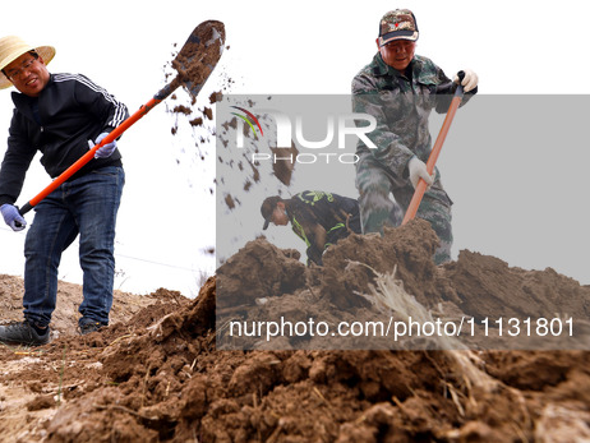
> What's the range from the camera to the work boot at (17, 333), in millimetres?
Looks like 2429 millimetres.
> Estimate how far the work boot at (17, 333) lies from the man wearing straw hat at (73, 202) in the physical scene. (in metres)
They're about 0.68 metres apart.
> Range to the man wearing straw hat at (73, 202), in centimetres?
Approximately 254 centimetres.
